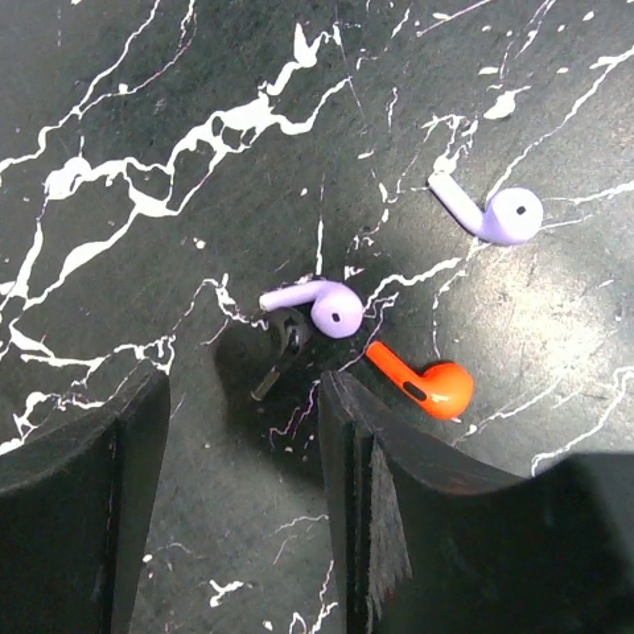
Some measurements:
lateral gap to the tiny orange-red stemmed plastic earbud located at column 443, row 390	5.7 cm to the right
